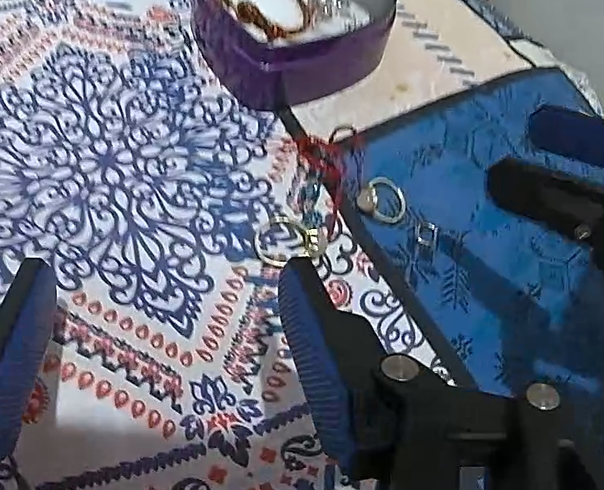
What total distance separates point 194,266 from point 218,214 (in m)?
0.022

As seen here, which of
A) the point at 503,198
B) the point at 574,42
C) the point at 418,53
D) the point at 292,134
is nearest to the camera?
the point at 503,198

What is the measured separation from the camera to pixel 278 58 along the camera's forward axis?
184mm

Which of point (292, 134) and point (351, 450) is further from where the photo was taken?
point (292, 134)

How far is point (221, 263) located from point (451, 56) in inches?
6.70

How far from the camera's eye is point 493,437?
3.01 inches

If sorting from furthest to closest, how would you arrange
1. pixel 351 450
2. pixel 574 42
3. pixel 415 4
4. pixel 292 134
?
pixel 574 42, pixel 415 4, pixel 292 134, pixel 351 450

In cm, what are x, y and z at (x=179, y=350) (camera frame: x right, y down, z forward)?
(-3.4, 3.2, 14.4)

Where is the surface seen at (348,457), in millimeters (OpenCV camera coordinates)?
(9, 34, 77)

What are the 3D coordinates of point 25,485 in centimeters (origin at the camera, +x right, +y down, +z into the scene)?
(-6.3, 6.5, 10.4)

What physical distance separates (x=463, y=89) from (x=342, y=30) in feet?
0.262

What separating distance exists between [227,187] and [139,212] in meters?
0.034

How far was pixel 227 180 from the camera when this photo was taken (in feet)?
0.611

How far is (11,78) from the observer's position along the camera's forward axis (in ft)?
0.587

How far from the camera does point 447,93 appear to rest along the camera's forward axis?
9.20 inches

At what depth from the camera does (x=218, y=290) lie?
0.546 feet

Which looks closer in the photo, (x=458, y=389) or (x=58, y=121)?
(x=458, y=389)

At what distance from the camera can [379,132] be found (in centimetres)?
21.4

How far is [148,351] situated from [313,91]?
129mm

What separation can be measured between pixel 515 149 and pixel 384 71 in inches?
2.95

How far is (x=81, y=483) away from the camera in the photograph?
109mm

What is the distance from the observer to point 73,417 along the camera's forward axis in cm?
11.5

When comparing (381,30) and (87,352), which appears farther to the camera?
(381,30)
